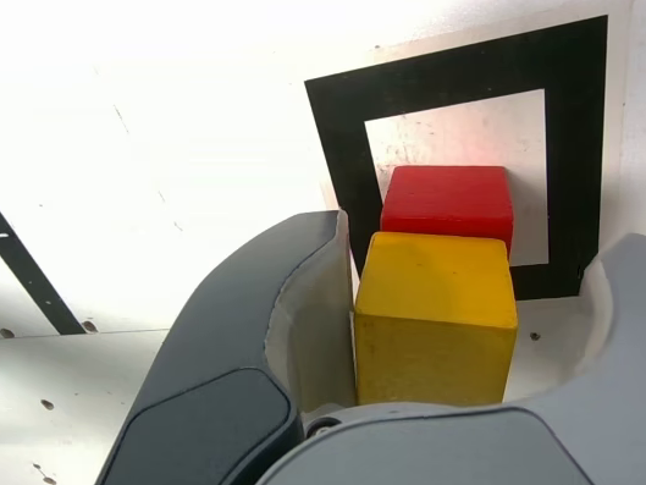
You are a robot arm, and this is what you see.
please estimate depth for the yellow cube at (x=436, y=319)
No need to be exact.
About 114 millimetres
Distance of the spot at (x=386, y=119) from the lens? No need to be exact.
About 172 millimetres
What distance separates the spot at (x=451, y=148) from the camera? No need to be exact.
About 172 millimetres
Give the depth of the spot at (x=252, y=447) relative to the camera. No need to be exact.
About 63 millimetres
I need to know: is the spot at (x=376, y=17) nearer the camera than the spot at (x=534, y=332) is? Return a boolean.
True
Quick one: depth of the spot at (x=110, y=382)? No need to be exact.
About 300 millimetres
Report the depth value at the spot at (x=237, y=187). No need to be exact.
About 202 millimetres
